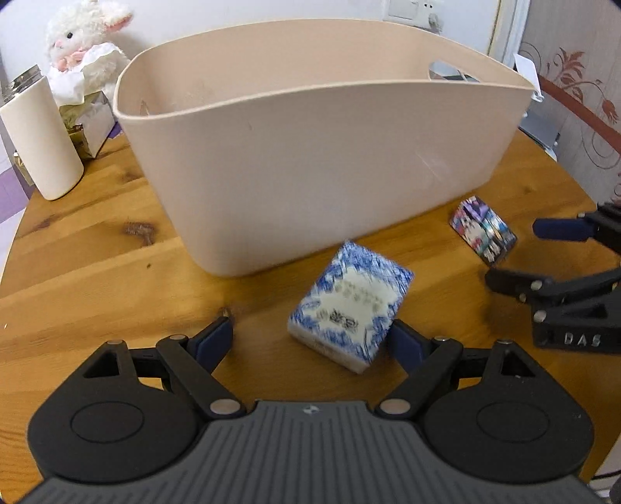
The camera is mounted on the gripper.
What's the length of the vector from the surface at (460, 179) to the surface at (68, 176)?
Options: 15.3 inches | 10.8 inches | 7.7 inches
15.3 inches
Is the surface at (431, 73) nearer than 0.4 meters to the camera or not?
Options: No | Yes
Yes
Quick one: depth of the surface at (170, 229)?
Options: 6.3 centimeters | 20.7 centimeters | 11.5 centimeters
20.7 centimeters
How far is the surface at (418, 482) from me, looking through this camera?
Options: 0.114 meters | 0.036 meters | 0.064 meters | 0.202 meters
0.036 meters
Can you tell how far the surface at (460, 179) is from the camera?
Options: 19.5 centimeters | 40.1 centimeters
19.5 centimeters
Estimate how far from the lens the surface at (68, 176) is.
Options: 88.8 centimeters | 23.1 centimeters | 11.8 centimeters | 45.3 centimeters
23.1 centimeters
